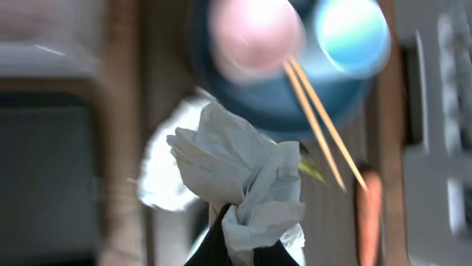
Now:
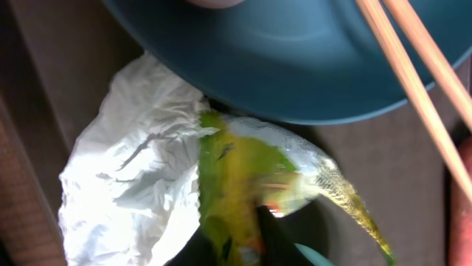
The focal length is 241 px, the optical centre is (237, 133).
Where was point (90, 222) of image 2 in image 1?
[155, 169]
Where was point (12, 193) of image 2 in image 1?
[116, 151]
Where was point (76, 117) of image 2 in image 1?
[158, 119]
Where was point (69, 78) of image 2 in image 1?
[161, 100]
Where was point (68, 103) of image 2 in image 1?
[157, 111]
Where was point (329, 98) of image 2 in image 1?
[281, 127]
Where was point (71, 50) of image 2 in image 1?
[166, 88]
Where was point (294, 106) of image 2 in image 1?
[263, 126]
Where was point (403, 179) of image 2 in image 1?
[328, 190]
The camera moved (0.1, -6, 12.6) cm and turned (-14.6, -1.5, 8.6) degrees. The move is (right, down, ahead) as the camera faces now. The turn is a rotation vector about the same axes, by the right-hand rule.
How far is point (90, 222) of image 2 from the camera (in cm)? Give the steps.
In image 1: (155, 169)
Lens distortion: small
Corrected for the turn = (155, 169) rotated by (14.6, 1.5, -8.6) degrees = (164, 119)
Shift in y = 119 - 222 = -103 px
Pixels from centre = 119 - 133 = -14 px
Depth = (focal length * move down - pixels from centre * move ahead) / shift = (241 * (-6) - (-14) * 12.6) / (-103) = (-1446 - (-176.4)) / (-103) = -1269.6 / (-103) = 12.3 cm
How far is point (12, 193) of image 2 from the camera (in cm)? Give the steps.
In image 1: (116, 151)
Lens distortion: small
Corrected for the turn = (116, 151) rotated by (14.6, 1.5, -8.6) degrees = (123, 107)
Shift in x = 123 - 12 = 111 px
Pixels from centre = 123 - 237 = -114 px
Depth = (focal length * move right - pixels from centre * move ahead) / shift = (241 * 0.1 - (-114) * 12.6) / 111 = (24.1 - (-1436.4)) / 111 = 1460.5 / 111 = 13.2 cm
